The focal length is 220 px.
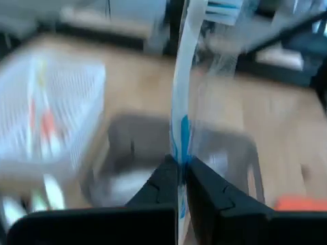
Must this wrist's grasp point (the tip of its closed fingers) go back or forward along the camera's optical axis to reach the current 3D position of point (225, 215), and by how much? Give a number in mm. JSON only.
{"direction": "back", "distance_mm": 54}

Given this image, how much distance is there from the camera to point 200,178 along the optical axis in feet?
0.261

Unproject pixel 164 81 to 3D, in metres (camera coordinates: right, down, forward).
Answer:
(0.002, -0.088, 0.484)

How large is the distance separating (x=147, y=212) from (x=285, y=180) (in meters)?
0.376

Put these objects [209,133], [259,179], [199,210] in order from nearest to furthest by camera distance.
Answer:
[199,210], [259,179], [209,133]

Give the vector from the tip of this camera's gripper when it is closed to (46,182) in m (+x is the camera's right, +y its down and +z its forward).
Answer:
(-0.129, 0.042, 0.114)

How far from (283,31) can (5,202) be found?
0.552 metres

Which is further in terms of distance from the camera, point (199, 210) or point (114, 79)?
point (114, 79)

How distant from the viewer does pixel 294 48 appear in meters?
0.647

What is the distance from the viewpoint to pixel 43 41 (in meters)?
0.543

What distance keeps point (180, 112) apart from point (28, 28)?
0.617 metres

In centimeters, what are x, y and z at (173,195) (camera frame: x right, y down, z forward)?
(0.3, 2.2, 6.6)

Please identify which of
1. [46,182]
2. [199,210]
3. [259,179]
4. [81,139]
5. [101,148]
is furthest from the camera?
[81,139]

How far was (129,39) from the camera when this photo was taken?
56.8cm

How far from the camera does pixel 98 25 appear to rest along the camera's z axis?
0.611 meters

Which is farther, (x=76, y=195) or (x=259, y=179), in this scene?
(x=76, y=195)

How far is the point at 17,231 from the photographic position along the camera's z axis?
3.6 centimetres

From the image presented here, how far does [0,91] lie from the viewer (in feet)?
1.093

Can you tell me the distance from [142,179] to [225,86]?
1.055ft

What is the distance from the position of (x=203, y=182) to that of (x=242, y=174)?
24.0 centimetres

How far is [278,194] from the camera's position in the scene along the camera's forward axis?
329mm

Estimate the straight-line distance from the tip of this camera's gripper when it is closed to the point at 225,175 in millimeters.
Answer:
228

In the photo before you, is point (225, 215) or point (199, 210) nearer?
point (225, 215)

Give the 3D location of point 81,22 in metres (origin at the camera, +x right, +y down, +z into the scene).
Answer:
(-0.227, -0.276, 0.606)

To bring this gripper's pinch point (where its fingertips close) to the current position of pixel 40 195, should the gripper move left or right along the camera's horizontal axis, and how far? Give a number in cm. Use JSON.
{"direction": "left", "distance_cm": 13.5}

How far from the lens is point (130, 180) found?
26.0cm

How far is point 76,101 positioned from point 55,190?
22.1 cm
